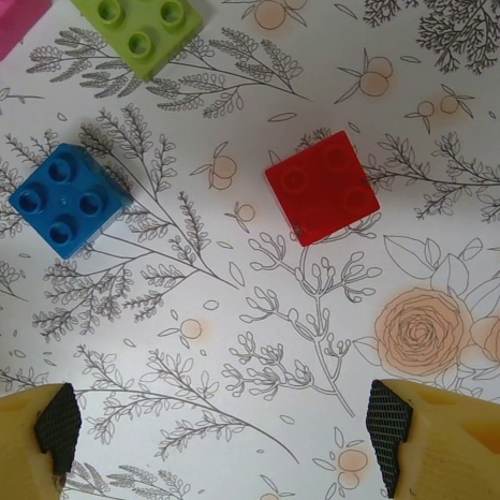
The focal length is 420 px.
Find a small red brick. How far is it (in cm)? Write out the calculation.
Location: (322, 188)
Endpoints: (303, 150), (342, 228)
Size in pixels = √((342 - 303)² + (228 - 150)²) = 87 px
True size ≈ 3.1 cm
Depth = focal length × true size / size in pixels = 420 × 3.1 / 87 = 15.0 cm
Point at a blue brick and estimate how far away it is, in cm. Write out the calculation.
Location: (68, 200)
Endpoints: (38, 167), (98, 229)
Size in pixels = √((98 - 38)² + (229 - 167)²) = 86 px
True size ≈ 3.2 cm
Depth = focal length × true size / size in pixels = 420 × 3.2 / 86 = 15.6 cm
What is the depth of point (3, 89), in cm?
16.8
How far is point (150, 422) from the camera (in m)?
0.188
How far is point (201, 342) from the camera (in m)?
0.181
